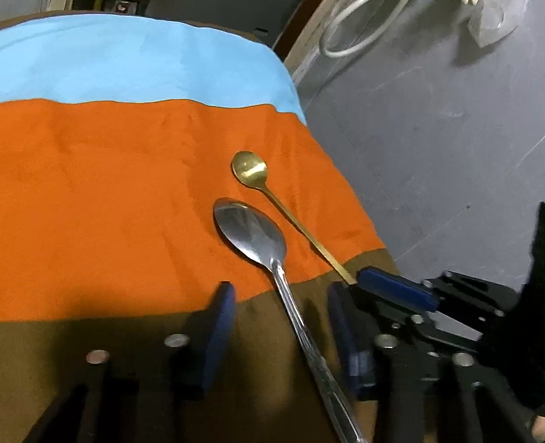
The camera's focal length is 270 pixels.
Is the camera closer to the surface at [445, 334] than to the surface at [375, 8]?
Yep.

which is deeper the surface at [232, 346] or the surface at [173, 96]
The surface at [173, 96].

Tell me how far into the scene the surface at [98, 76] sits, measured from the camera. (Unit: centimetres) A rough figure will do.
16 centimetres.

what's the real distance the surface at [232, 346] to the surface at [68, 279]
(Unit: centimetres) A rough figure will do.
8 centimetres.

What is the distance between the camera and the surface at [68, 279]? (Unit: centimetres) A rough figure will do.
9 centimetres.

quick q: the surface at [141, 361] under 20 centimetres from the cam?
Yep.

